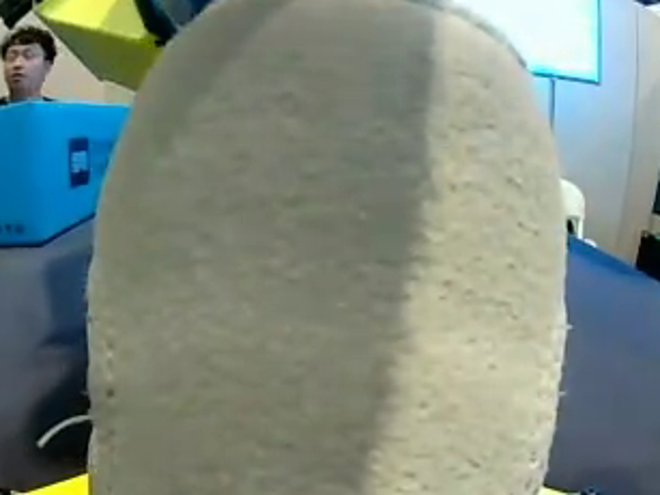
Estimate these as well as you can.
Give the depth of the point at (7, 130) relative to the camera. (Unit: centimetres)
The camera is 34.0 centimetres from the point at (7, 130).
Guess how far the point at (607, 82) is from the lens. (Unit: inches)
The camera is 79.5 inches from the point at (607, 82).
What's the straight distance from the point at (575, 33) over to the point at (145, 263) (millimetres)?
Around 1927 millimetres, point to point.
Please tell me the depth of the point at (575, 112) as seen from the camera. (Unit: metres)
About 2.063 metres from the camera.
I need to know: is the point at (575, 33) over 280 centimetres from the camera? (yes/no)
no
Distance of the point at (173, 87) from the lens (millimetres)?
Depth: 51 millimetres.
